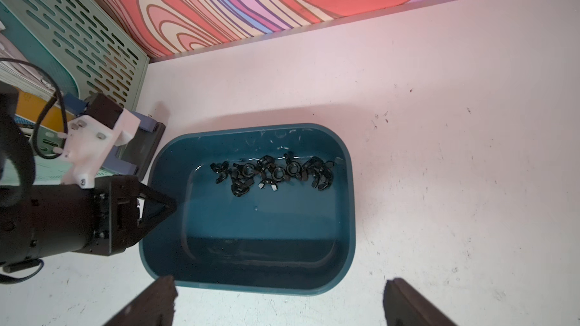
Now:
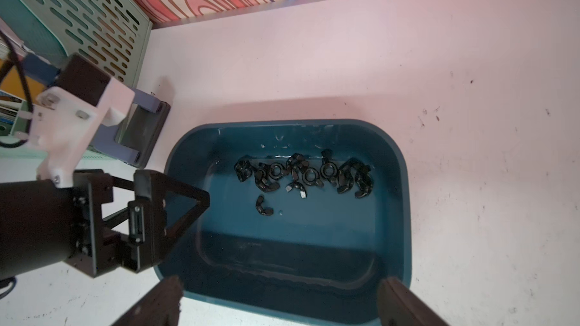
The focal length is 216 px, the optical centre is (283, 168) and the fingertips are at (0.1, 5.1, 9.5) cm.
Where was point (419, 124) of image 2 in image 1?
[372, 126]
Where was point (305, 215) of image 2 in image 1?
[276, 207]
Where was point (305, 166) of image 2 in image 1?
[273, 167]
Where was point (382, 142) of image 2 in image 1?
[333, 141]
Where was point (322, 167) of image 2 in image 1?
[288, 166]
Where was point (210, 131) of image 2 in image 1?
[190, 140]
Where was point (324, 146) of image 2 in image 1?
[290, 147]
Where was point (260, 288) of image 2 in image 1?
[239, 272]
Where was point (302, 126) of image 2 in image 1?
[268, 131]
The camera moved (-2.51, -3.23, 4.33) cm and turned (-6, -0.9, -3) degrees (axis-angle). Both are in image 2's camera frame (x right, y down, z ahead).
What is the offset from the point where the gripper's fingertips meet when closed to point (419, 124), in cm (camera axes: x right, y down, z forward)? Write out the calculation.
Match in image 1: (372, 126)
Lens distortion: small
With the camera's turn undone = (372, 126) rotated by (6, 0.9, 3) degrees = (381, 107)
Disparity in x = 381 - 419 = -38 px
Pixels from centre = 381 - 283 = 98 px
Depth = (focal length * move right - pixels from centre * move ahead) / disparity = (216 * (-2.51) - 98 * 4.33) / (-38) = (-542.16 - 424.34) / (-38) = -966.5 / (-38) = 25.4 cm
Right of the camera: about 16.0 cm
Down from the camera: about -4.8 cm
Offset = (right, down, depth) - fingertips = (16.0, -4.8, 25.4) - (0.1, 5.1, 9.5) = (15.9, -9.9, 15.9) cm
Is that point where the fingertips would close? no
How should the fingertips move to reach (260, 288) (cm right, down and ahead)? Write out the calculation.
Match in image 1: (239, 272)
Lens distortion: small
With the camera's turn undone = (239, 272) rotated by (6, 0.9, 3) degrees = (240, 243)
Disparity in y = 243 - 288 = -45 px
Pixels from centre = 243 - 168 = 75 px
Depth = (focal length * move down - pixels from centre * move ahead) / disparity = (216 * (-3.23) - 75 * 4.33) / (-45) = (-697.68 - 324.75) / (-45) = -1022.43 / (-45) = 22.7 cm
Right of the camera: about -2.4 cm
Down from the camera: about 11.8 cm
Offset = (right, down, depth) - fingertips = (-2.4, 11.8, 22.7) - (0.1, 5.1, 9.5) = (-2.5, 6.7, 13.2) cm
Is that point where the fingertips would close? no
